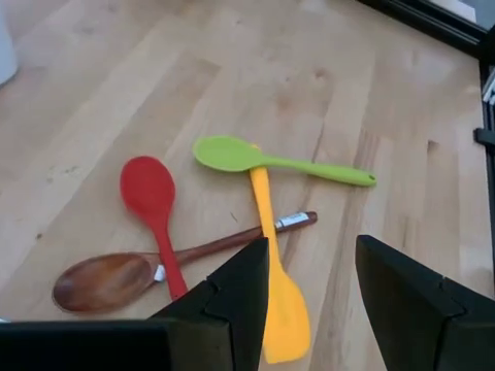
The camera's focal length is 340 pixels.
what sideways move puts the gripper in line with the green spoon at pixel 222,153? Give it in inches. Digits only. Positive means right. -2.5
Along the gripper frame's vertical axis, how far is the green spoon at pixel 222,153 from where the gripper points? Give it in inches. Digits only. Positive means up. -0.8
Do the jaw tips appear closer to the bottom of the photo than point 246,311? no
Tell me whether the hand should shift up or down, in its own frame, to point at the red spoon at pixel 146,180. down
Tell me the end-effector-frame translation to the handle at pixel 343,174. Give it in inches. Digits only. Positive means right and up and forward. [2.2, -2.0, 9.4]
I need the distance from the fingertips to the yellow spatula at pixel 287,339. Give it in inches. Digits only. 6.3
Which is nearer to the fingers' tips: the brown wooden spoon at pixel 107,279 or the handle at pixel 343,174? brown wooden spoon
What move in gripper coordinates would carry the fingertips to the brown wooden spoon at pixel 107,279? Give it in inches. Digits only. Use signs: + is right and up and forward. [-5.3, -3.5, 4.2]
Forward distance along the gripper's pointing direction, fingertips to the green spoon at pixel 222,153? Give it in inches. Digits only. 8.3
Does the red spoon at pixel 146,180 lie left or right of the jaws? left
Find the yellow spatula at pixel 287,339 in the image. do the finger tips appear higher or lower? higher
